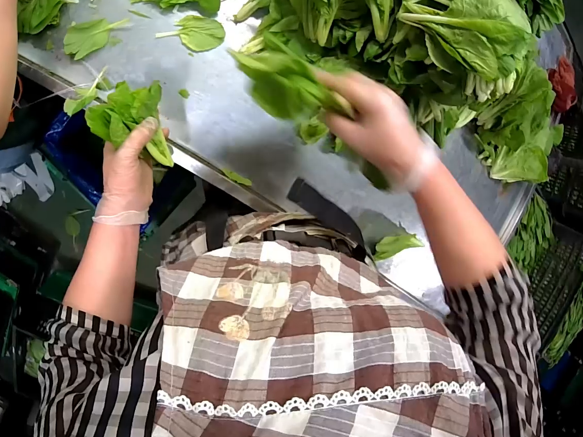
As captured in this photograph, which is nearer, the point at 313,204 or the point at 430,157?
the point at 430,157

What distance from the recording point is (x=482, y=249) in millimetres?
296

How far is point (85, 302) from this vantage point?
0.955 feet

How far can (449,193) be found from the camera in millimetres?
306

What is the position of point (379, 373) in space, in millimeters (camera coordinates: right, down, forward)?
(64, 102, 190)

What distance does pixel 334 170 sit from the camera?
552 millimetres

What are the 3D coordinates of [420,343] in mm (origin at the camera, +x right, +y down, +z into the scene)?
(99, 90, 207)

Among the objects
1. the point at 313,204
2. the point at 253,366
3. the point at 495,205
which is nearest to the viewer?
the point at 253,366

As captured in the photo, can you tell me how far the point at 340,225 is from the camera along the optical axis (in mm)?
387

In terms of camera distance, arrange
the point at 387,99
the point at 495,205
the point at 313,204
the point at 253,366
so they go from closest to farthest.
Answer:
the point at 253,366 < the point at 387,99 < the point at 313,204 < the point at 495,205

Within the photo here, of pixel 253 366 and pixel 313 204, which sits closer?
pixel 253 366

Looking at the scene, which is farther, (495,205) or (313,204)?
(495,205)

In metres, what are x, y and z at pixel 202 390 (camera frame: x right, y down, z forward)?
(-0.051, 0.108, 0.170)

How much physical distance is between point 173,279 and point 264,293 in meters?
0.078

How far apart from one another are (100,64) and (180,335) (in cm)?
42.1

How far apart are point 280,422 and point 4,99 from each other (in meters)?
0.411

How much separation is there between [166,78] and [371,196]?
0.412 m

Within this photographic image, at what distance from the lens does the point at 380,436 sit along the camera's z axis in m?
0.156

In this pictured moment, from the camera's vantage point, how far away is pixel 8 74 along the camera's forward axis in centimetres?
22.4

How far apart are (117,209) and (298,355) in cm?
26.7

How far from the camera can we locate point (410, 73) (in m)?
0.385

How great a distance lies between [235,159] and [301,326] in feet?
1.086

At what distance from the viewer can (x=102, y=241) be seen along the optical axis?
316 millimetres
